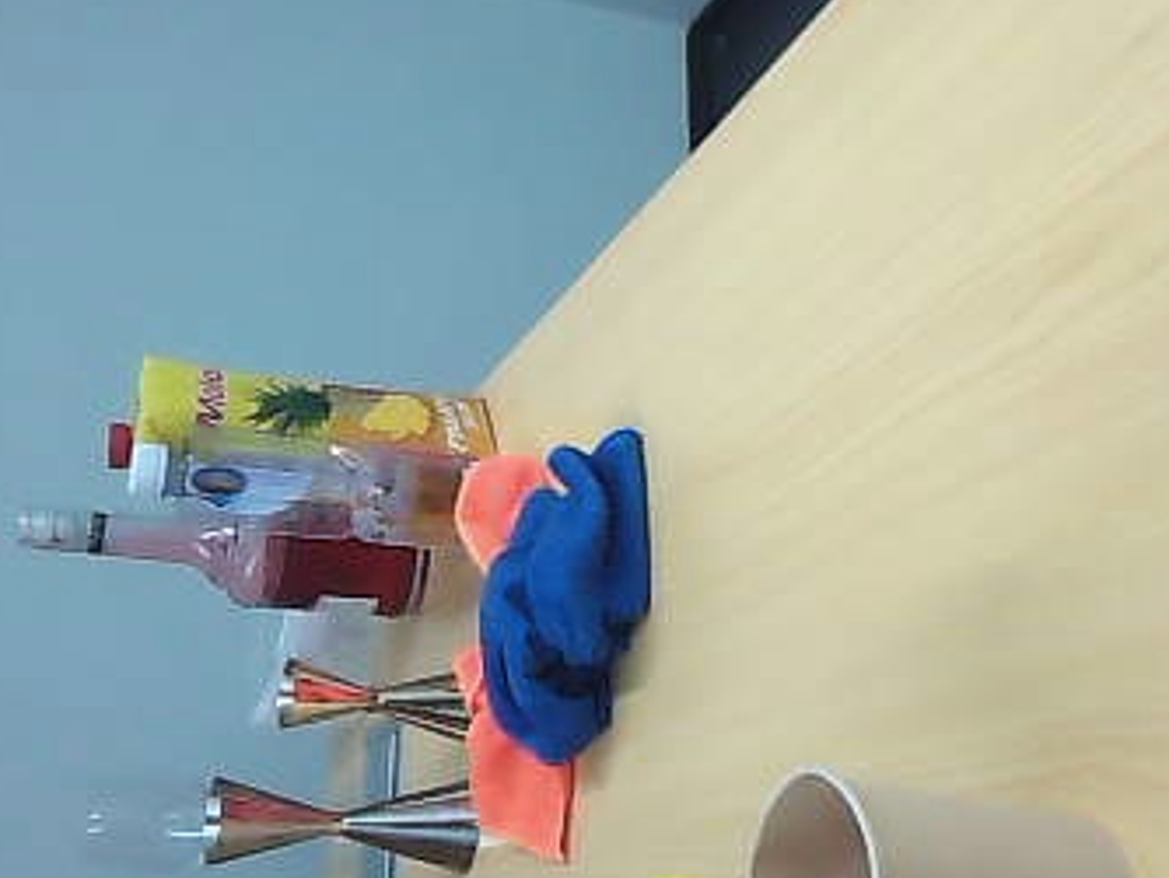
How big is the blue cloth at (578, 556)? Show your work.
True span ≈ 17.1 cm
Edges: (517, 740), (620, 432)
Span in the image = √((620 - 517)² + (740 - 432)²) = 325 px
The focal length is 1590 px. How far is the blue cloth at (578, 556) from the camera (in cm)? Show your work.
Depth = focal length × true span / span in the image = 1590 × 17.1 / 325 = 83.7 cm
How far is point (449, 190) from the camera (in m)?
2.50
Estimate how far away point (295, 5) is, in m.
2.48
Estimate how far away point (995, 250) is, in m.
0.57
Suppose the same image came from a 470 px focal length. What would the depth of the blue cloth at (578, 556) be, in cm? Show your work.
Depth = focal length × true span / span in the image = 470 × 17.1 / 325 = 24.7 cm
